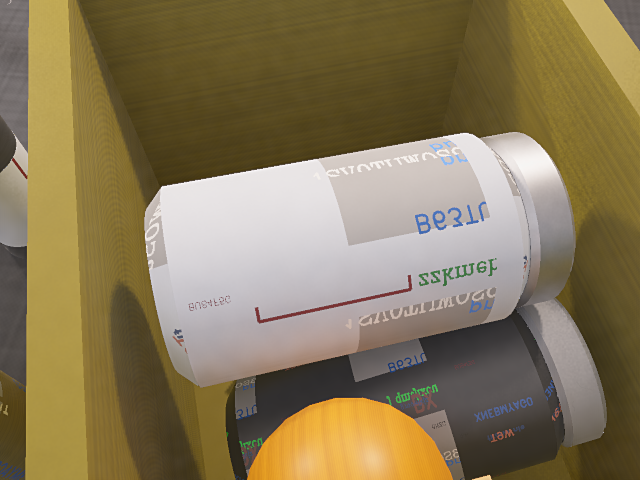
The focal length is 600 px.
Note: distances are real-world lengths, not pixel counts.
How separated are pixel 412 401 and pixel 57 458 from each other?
11.2cm

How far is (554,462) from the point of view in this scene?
29.4 centimetres

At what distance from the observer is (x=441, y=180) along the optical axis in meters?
0.178

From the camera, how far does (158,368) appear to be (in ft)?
0.777

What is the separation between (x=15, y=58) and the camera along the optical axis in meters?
0.443

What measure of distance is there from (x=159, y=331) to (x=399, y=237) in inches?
5.10

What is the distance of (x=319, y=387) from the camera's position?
211mm

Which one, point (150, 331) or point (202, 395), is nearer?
point (150, 331)

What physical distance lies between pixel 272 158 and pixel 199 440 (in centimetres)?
16.0

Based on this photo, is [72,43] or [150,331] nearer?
[72,43]

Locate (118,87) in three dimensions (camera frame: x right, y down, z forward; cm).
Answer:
(-9.4, -7.1, 27.9)

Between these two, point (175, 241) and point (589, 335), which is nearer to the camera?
point (175, 241)

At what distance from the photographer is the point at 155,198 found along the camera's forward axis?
0.182 metres

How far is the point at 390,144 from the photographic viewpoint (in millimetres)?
366

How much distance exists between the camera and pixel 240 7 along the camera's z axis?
10.12 inches

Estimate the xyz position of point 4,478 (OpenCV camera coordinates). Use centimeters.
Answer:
(-14.3, 10.8, 27.2)

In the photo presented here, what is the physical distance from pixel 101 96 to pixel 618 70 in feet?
0.624
